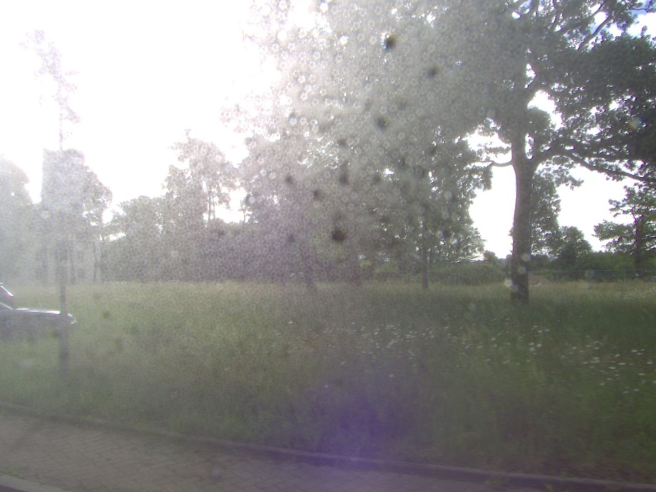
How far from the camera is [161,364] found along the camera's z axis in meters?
6.09

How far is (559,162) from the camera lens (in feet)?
78.2

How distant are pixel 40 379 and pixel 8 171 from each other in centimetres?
7508

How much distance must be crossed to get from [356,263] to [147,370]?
105 feet

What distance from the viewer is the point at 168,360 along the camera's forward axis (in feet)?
20.2

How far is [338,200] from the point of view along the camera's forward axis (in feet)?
109

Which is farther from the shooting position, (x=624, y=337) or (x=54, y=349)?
(x=624, y=337)

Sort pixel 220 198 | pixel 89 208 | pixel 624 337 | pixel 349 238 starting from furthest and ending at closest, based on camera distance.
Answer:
pixel 220 198 > pixel 349 238 > pixel 624 337 > pixel 89 208

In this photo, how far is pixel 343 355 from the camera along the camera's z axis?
649 cm

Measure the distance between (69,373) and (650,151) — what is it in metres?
19.4

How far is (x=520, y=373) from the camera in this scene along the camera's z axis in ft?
16.9

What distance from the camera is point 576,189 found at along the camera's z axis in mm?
24015

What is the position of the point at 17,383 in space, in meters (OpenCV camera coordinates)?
(-3.92, 1.66, 6.38)

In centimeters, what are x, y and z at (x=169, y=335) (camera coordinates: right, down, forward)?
(-229, 123, 747)

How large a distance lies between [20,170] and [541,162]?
7236 cm

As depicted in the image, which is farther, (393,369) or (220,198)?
(220,198)

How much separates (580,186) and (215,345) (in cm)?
2139

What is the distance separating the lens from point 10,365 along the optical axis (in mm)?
6948

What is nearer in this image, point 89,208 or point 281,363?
point 281,363

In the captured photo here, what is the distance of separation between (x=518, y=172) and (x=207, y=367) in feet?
53.6

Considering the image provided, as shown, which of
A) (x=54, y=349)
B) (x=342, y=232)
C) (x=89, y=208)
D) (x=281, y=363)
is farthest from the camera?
(x=342, y=232)

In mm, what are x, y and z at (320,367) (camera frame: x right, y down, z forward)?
(-84, 1224, 5492)

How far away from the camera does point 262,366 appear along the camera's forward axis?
19.5ft
